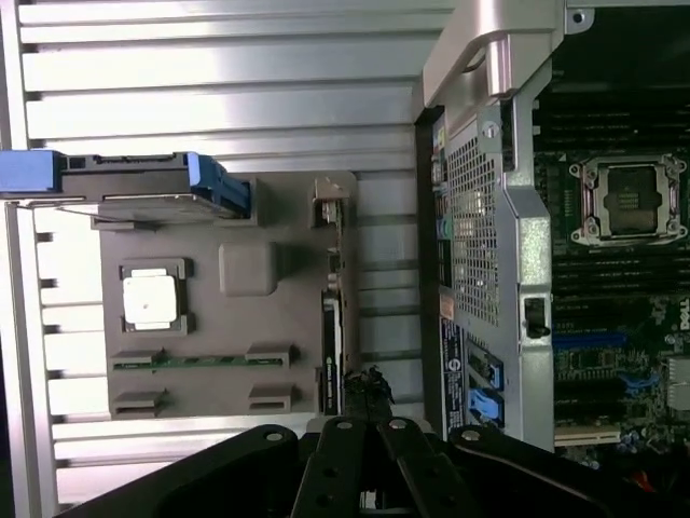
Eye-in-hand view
For the point at (106, 186) and the point at (620, 237), which is farther from the camera?
A) the point at (620, 237) B) the point at (106, 186)
=> A) the point at (620, 237)
Straight-line distance, the point at (369, 283) to the point at (526, 300)?
A) 2.0 inches B) 7.1 inches C) 3.7 inches D) 13.4 inches
=> B) 7.1 inches
What's the distance from my viewpoint to the point at (428, 92)?
A) 11.9 inches B) 25.6 inches
=> A) 11.9 inches
What's the depth to the point at (21, 155)?
A) 4.3 inches B) 2.3 inches C) 1.2 inches D) 8.0 inches
=> D) 8.0 inches
What's the depth to the point at (526, 300)?
A) 16.7 inches B) 34.4 inches C) 8.1 inches
=> C) 8.1 inches
How far back from the lens is the point at (631, 478)?
A) 23.7 inches B) 7.6 inches C) 41.7 inches D) 13.5 inches
=> D) 13.5 inches
